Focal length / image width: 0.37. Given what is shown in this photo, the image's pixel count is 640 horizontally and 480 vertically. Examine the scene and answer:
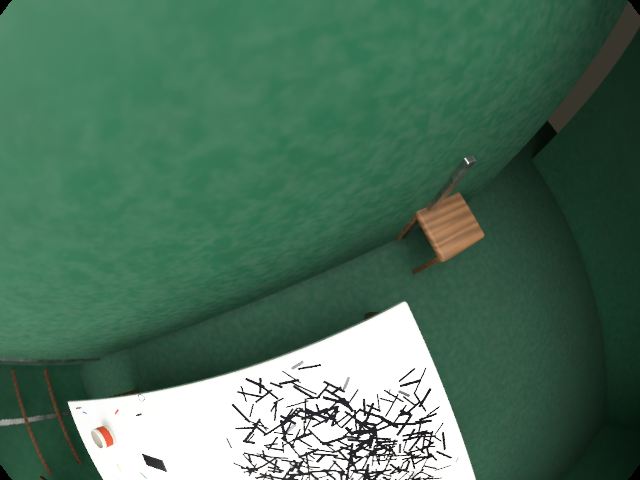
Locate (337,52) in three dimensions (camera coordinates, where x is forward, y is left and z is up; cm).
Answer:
(23.7, -2.3, 24.2)

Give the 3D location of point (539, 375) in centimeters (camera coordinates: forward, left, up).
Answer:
(118.6, -196.0, -121.0)

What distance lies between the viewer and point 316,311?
1518 millimetres

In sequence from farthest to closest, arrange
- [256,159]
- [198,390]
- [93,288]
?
[198,390] > [93,288] > [256,159]

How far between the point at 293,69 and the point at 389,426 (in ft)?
3.363

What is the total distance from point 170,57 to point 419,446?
121.4 centimetres

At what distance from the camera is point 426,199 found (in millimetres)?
1034

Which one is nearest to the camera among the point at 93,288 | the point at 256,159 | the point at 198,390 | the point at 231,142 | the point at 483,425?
the point at 231,142

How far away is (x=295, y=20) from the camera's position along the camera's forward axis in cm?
17.7

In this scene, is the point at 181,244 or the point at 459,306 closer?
the point at 181,244

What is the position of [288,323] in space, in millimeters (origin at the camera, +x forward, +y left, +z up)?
(1500, 211, -559)

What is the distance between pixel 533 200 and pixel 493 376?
174.6 cm

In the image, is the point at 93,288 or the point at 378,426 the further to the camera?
the point at 378,426

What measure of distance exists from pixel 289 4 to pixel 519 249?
2299 mm

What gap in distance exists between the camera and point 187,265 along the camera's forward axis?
24.07 inches

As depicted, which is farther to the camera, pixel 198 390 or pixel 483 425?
pixel 483 425

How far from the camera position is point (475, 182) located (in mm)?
1160

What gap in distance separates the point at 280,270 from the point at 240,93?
904 mm

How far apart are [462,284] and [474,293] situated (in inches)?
5.19

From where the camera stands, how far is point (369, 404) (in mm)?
685

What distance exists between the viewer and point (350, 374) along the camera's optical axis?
725mm

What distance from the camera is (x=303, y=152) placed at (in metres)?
0.408

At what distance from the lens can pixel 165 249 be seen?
18.97 inches
